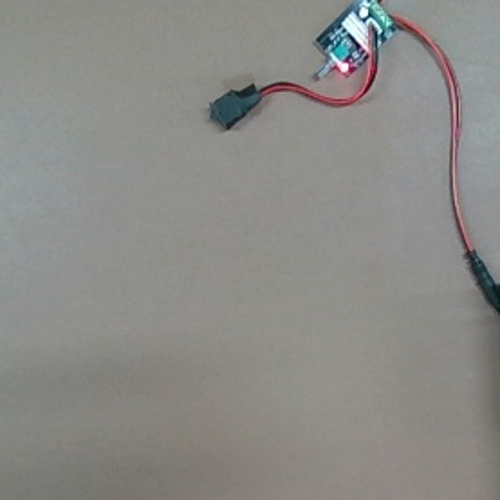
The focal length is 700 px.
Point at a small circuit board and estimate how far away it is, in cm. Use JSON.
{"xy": [343, 40], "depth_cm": 50.1}
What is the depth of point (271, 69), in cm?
51.4
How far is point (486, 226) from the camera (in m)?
0.531
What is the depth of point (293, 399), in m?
0.562
